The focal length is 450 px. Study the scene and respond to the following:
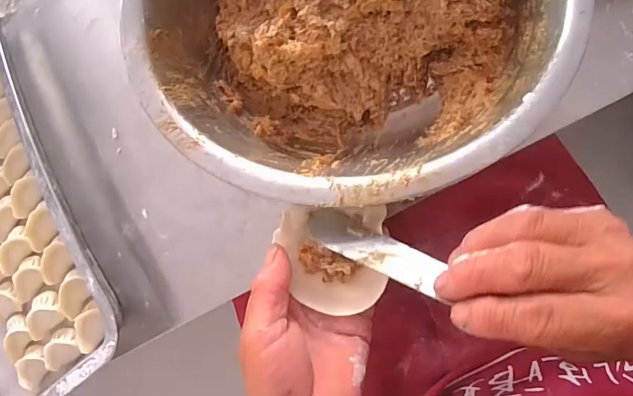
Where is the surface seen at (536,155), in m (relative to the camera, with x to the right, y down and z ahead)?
(0.209, -0.045, 0.396)

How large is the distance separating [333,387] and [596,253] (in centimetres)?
14.8

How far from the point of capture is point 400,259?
223mm

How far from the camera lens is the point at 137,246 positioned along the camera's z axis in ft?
1.156

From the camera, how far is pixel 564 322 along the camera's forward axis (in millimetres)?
151

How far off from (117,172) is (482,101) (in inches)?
11.37

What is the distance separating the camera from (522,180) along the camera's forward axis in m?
0.376

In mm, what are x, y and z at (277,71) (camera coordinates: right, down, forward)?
(-24, -76, 265)

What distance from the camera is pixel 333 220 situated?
25.4 centimetres

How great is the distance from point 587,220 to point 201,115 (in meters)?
0.218

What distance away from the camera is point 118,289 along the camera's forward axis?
0.363m

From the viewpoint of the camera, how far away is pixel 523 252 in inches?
6.60

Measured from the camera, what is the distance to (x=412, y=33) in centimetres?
28.0

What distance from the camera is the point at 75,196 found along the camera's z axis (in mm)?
372

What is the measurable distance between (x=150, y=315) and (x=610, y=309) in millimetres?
329

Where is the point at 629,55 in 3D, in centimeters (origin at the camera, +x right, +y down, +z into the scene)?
(23.1, -11.4, 26.9)
